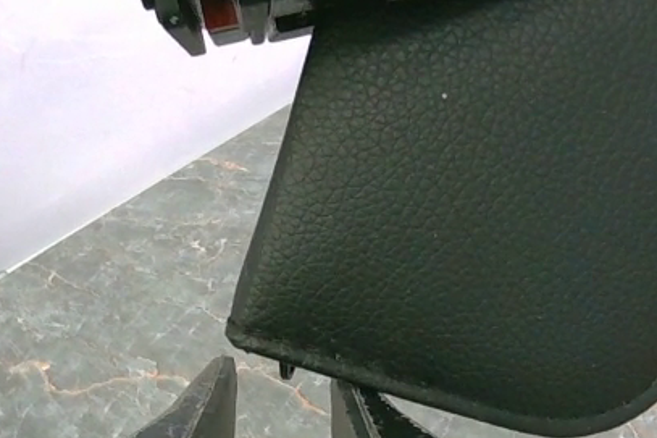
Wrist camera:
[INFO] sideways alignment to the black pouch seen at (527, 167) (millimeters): 44 to the right
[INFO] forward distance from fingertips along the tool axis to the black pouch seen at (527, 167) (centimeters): 0.8
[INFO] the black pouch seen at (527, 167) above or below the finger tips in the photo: above
